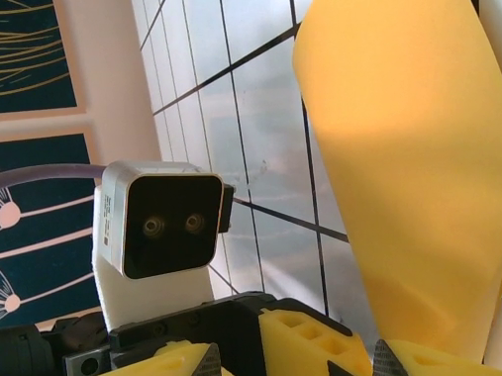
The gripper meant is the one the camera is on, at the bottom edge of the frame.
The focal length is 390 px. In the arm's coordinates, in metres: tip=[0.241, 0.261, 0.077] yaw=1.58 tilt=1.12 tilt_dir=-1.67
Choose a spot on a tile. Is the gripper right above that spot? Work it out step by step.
Tile: pixel (267, 95)
Where the gripper would land: (481, 295)
Error right in the image ≈ -0.157 m
Error up in the image ≈ 0.050 m
Image right, in the arm's axes = (cos(yaw), sin(yaw)) = (cos(1.58), sin(1.58)) = (-0.009, 1.000)
Image up, in the arm's axes = (-sin(yaw), cos(yaw)) = (-1.000, -0.009)
Move = error right × image right + error up × image up = -0.157 × (-0.009, 1.000) + 0.050 × (-1.000, -0.009) = (-0.049, -0.157) m
Goal = tip + move = (0.241, 0.261) + (-0.049, -0.157) = (0.192, 0.104) m
Length of the move = √((-0.049)² + (-0.157)²) = 0.164 m
Lined up (within 0.02 m)? 0.164 ≥ 0.02, so no
